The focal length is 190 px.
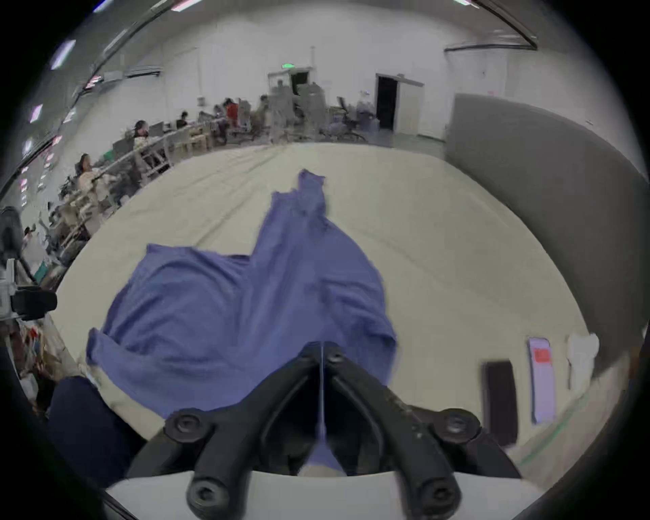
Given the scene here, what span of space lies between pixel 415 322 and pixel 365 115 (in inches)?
242.58

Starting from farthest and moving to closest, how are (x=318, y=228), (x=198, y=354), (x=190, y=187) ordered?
(x=190, y=187), (x=318, y=228), (x=198, y=354)

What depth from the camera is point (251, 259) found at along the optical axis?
0.34 meters

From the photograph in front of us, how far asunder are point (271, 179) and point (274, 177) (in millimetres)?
13

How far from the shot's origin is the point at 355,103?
194.78 inches

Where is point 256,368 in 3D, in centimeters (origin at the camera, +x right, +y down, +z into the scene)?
(-9.2, 14.5, 22.1)

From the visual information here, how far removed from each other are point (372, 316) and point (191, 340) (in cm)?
27.9

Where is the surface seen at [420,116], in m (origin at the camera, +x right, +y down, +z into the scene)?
(3.356, -5.077, 4.981)

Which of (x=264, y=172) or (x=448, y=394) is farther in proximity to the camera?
(x=264, y=172)

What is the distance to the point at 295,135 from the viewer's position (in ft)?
11.84

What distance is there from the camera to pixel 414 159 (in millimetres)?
966

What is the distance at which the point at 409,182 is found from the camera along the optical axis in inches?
25.58

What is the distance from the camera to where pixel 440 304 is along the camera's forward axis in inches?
11.11

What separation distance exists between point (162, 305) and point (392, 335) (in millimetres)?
400

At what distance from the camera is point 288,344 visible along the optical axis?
24.3 centimetres

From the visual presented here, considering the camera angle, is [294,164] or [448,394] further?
[294,164]

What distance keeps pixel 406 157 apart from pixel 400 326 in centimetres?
107.7

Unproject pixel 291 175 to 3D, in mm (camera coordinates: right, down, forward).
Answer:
(-123, -311, 656)

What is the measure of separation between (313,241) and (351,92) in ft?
22.98

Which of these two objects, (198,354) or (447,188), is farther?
(447,188)

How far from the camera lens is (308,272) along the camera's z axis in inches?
12.47

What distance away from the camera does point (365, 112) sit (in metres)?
4.56

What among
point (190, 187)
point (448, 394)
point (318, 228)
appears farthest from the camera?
point (190, 187)
